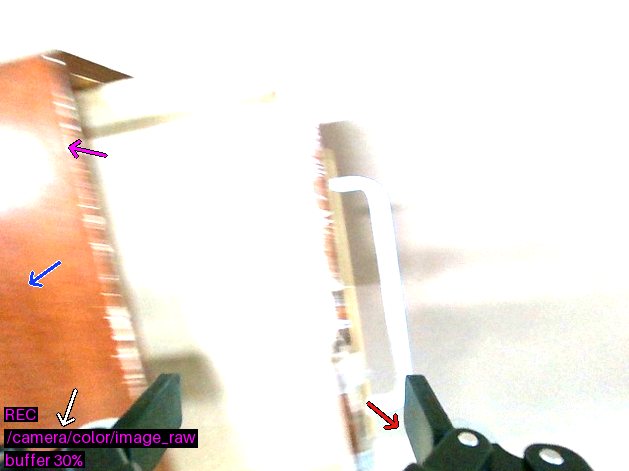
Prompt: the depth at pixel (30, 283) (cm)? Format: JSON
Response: {"estimate_cm": 22.6}

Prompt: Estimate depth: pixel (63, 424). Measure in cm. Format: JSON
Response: {"estimate_cm": 24.3}

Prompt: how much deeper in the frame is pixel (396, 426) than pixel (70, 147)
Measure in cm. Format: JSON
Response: {"estimate_cm": 22.8}

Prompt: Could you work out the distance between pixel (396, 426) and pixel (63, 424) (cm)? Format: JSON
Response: {"estimate_cm": 33.2}

